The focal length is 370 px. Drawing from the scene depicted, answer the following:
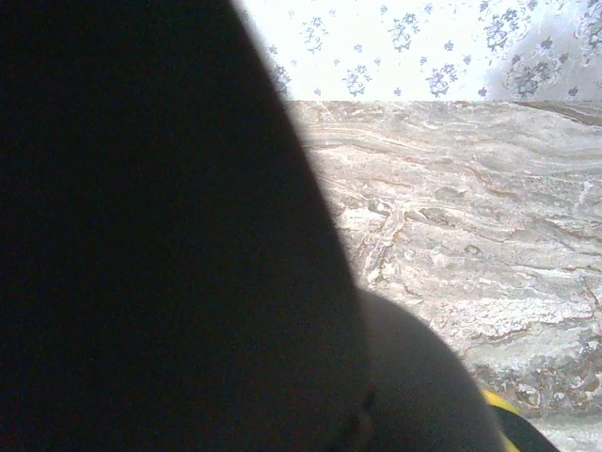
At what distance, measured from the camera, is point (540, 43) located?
0.454 meters

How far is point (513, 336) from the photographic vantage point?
30.6 centimetres

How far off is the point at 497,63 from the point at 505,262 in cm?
28.6

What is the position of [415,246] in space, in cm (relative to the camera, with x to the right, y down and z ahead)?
(11.5, 2.0, 37.4)

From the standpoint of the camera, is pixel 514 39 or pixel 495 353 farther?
pixel 514 39

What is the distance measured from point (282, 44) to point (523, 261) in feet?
1.314

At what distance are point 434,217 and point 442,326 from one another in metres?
0.126

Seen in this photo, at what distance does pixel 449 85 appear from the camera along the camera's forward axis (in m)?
0.511

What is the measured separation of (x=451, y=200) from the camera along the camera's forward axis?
1.343ft

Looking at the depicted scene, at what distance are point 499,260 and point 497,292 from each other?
0.037 meters

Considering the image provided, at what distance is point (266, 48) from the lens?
0.510m

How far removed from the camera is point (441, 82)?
0.510 metres

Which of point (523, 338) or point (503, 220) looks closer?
point (523, 338)

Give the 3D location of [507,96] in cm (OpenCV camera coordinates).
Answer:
(28.8, -18.2, 51.0)

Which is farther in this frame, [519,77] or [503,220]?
[519,77]

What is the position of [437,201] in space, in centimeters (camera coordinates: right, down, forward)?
(15.1, -2.7, 40.9)

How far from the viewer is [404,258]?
366 millimetres

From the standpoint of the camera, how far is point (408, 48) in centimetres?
48.1

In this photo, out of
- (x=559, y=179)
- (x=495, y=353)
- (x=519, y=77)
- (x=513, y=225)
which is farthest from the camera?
(x=519, y=77)

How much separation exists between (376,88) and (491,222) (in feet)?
0.855

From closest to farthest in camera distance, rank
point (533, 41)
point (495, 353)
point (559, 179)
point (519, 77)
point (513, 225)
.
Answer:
point (495, 353) < point (513, 225) < point (559, 179) < point (533, 41) < point (519, 77)

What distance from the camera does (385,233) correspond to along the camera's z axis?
15.27 inches

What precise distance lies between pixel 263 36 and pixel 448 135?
0.281 m
